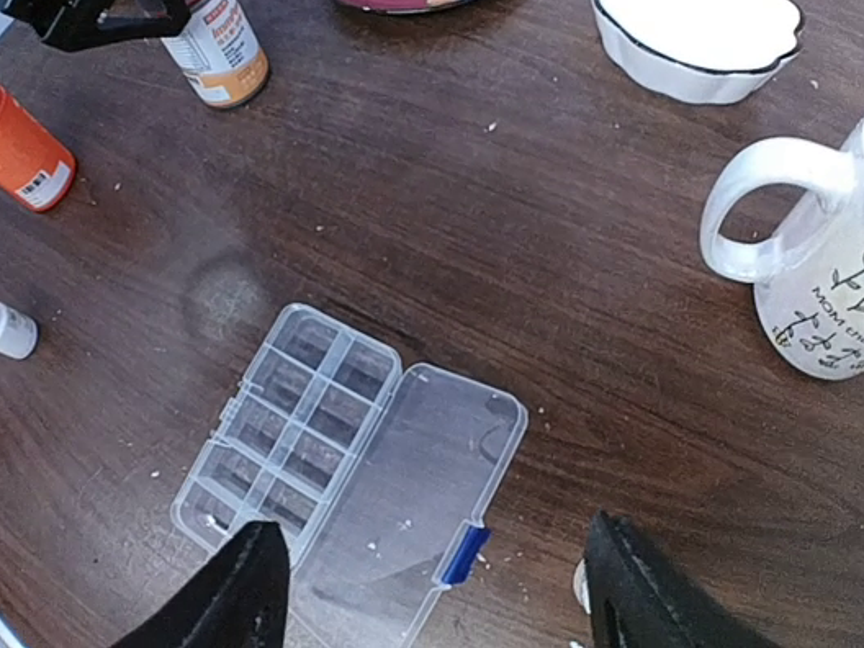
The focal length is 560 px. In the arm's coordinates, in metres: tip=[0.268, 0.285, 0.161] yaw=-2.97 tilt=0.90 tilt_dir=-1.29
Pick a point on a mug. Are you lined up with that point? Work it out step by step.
Mug: pixel (853, 259)
Where the gripper would land if lowered straight down: (478, 532)
Gap right in the image ≈ 0.143 m
Gap up in the image ≈ 0.074 m
Image right, in the arm's axes = (cos(yaw), sin(yaw)) = (cos(-2.97), sin(-2.97)) = (-0.985, -0.171)
Image up, in the arm's axes = (-sin(yaw), cos(yaw)) = (0.171, -0.985)
Move = gap right × image right + gap up × image up = 0.143 × (-0.985, -0.171) + 0.074 × (0.171, -0.985) = (-0.128, -0.097) m
Goal = tip + move = (0.268, 0.285) + (-0.128, -0.097) = (0.140, 0.188) m
Distance to move = √((-0.128)² + (-0.097)²) = 0.161 m
Lined up (within 0.02 m)? 0.161 ≥ 0.02, so no
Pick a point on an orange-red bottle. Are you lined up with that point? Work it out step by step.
Orange-red bottle: pixel (4, 139)
Where the gripper would land if lowered straight down: (478, 532)
Gap right in the image ≈ -0.284 m
Gap up in the image ≈ 0.202 m
Image right, in the arm's axes = (cos(yaw), sin(yaw)) = (cos(-2.97), sin(-2.97)) = (-0.985, -0.171)
Image up, in the arm's axes = (-sin(yaw), cos(yaw)) = (0.171, -0.985)
Move = gap right × image right + gap up × image up = -0.284 × (-0.985, -0.171) + 0.202 × (0.171, -0.985) = (0.314, -0.150) m
Goal = tip + move = (0.268, 0.285) + (0.314, -0.150) = (0.582, 0.135) m
Distance to move = √(0.314² + (-0.150)²) = 0.348 m
Lined up (within 0.02 m)? 0.348 ≥ 0.02, so no
